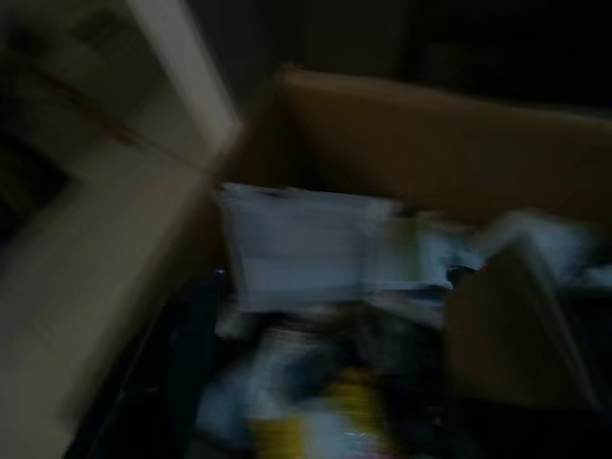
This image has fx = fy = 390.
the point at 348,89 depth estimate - 23cm.
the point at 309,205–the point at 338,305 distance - 7cm.
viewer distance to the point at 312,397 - 23cm.
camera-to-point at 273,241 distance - 24cm.
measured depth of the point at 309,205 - 27cm.
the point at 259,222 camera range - 25cm.
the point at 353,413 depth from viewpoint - 22cm.
